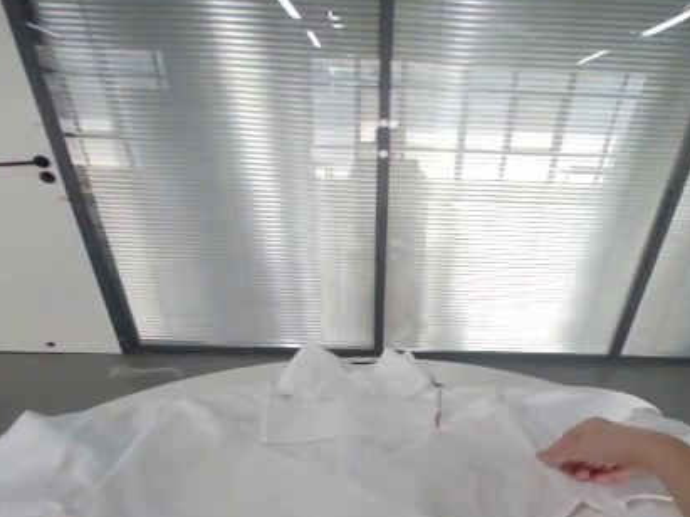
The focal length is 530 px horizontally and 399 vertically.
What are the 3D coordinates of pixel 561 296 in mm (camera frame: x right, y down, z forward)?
(1247, 274, 3002)

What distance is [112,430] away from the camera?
0.54m

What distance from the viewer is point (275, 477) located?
1.484ft

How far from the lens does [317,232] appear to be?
4.80 meters

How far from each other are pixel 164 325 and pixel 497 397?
365.5cm

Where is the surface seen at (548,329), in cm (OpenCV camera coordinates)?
(118.3, 52.1, 296.6)

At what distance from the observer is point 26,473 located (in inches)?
18.68

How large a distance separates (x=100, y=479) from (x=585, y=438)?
44.5 cm

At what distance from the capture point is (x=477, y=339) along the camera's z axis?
3.27 meters

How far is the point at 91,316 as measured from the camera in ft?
8.01

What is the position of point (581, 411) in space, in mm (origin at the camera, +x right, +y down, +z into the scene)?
(278, 230, 562)

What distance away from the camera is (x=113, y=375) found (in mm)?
2083

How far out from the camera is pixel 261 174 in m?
3.99

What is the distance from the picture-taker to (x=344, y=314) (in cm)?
451.0
